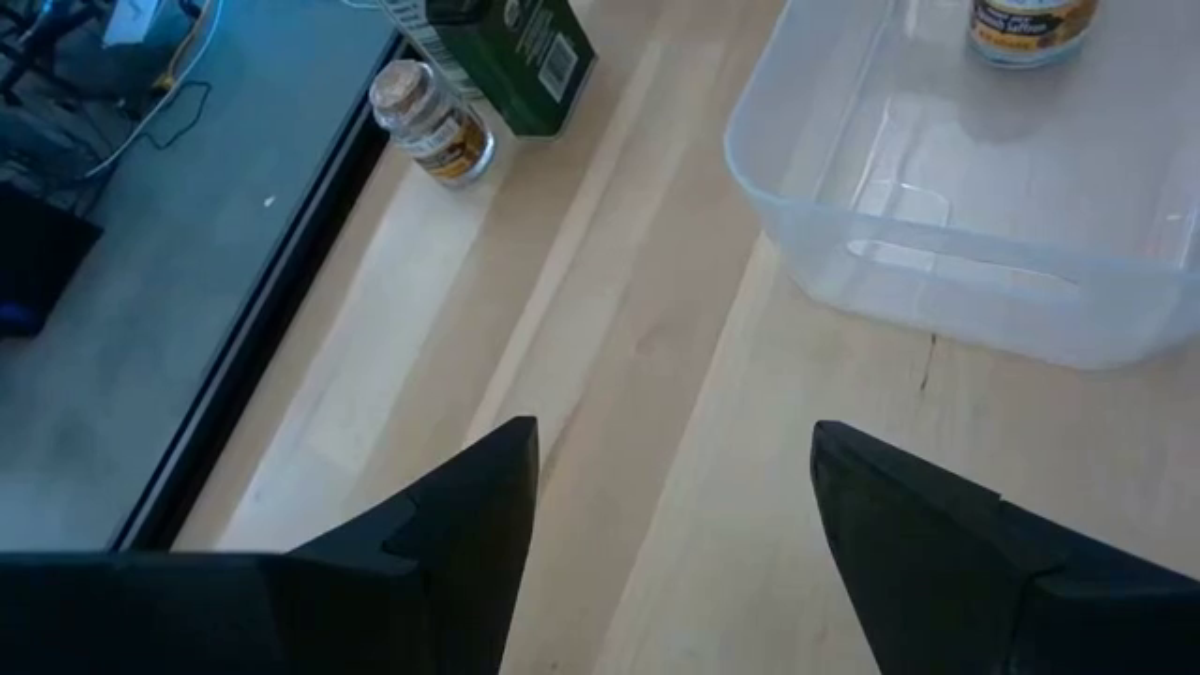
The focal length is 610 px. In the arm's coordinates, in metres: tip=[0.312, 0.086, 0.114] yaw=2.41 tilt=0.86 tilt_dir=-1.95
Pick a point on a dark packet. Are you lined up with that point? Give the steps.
Dark packet: at (507, 45)
Where the gripper would land, going straight down: (766, 536)
Error right in the image ≈ -0.080 m
Error up in the image ≈ 0.207 m
Image right, in the arm's axes = (cos(yaw), sin(yaw)) = (cos(2.41), sin(2.41)) = (-0.744, 0.668)
Image up, in the arm's axes = (-sin(yaw), cos(yaw)) = (-0.668, -0.744)
Move = error right × image right + error up × image up = -0.080 × (-0.744, 0.668) + 0.207 × (-0.668, -0.744) = (-0.079, -0.207) m
Goal = tip + move = (0.312, 0.086) + (-0.079, -0.207) = (0.233, -0.121) m
Distance to move = √((-0.079)² + (-0.207)²) = 0.222 m
Lined up (within 0.02 m)? 0.222 ≥ 0.02, so no
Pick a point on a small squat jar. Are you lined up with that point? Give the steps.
Small squat jar: at (435, 122)
Where the gripper would land, going straight down: (766, 536)
Error right in the image ≈ -0.130 m
Error up in the image ≈ 0.197 m
Image right, in the arm's axes = (cos(yaw), sin(yaw)) = (cos(2.41), sin(2.41)) = (-0.744, 0.668)
Image up, in the arm's axes = (-sin(yaw), cos(yaw)) = (-0.668, -0.744)
Move = error right × image right + error up × image up = -0.130 × (-0.744, 0.668) + 0.197 × (-0.668, -0.744) = (-0.035, -0.233) m
Goal = tip + move = (0.312, 0.086) + (-0.035, -0.233) = (0.277, -0.147) m
Distance to move = √((-0.035)² + (-0.233)²) = 0.236 m
Lined up (within 0.02 m)? 0.236 ≥ 0.02, so no
